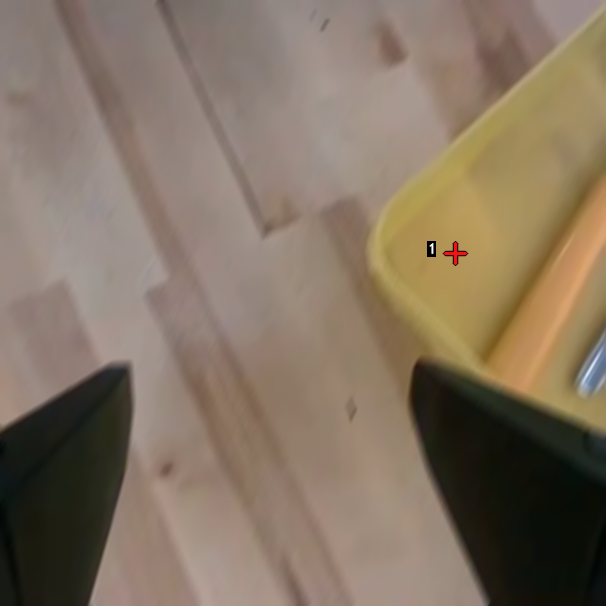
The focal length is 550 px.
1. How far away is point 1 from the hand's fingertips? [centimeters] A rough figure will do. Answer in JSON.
{"result_cm": 15}
